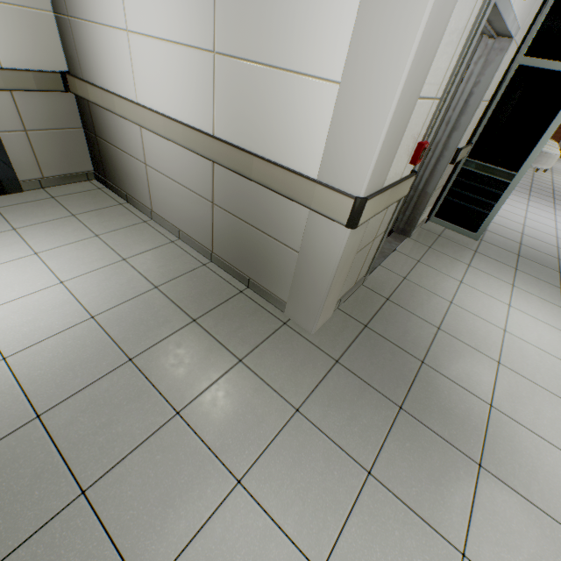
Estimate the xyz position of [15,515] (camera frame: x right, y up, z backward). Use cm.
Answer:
(-113, -100, -119)

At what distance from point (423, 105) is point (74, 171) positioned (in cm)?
386

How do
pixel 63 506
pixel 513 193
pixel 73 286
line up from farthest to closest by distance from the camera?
1. pixel 513 193
2. pixel 73 286
3. pixel 63 506

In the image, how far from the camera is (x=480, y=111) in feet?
10.7

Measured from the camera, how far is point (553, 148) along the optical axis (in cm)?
913

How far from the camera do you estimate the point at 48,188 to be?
3.31 meters

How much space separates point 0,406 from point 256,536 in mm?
1489

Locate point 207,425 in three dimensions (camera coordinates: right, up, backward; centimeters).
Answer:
(-42, -82, -159)

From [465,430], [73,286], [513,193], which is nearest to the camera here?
[465,430]

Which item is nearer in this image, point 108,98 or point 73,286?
point 73,286

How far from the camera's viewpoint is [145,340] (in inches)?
76.8

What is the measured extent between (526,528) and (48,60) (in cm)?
521

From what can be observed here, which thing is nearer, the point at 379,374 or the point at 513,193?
the point at 379,374

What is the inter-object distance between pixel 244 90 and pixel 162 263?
1603mm

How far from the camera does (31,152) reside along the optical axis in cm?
307

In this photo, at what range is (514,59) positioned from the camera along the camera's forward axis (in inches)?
121

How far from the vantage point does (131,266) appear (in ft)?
8.21

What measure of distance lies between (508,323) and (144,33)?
13.1ft

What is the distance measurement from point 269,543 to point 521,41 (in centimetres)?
485

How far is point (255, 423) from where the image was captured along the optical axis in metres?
1.64

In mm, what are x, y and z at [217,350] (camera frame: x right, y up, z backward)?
(-443, -493, -1984)

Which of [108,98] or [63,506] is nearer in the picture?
[63,506]

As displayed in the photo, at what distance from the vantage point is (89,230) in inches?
111
